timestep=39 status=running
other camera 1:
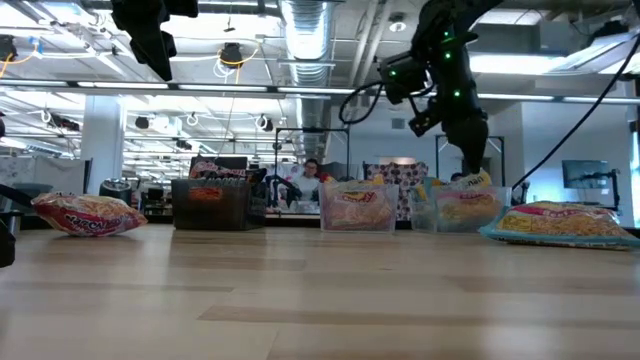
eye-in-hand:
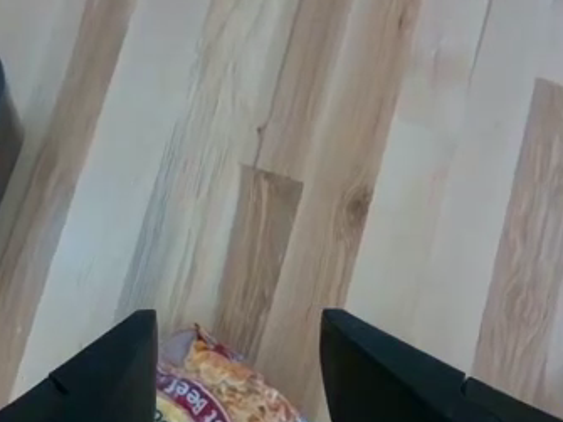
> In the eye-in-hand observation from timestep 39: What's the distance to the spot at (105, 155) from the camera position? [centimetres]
32.0cm
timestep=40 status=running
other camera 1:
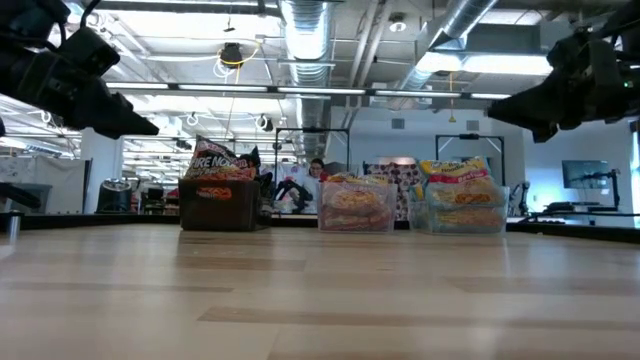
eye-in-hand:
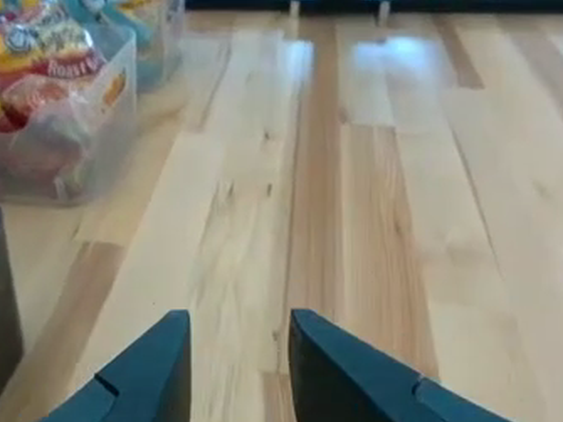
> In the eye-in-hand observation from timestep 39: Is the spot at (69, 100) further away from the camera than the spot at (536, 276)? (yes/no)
no
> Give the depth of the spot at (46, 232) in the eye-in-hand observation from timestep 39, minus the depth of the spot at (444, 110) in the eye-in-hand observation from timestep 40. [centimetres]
-19.0cm
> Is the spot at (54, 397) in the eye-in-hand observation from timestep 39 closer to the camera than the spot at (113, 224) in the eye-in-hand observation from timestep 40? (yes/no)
yes
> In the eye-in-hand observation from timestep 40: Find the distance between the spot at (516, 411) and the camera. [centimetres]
25.5cm
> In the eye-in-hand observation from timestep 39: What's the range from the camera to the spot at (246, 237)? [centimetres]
33.3cm
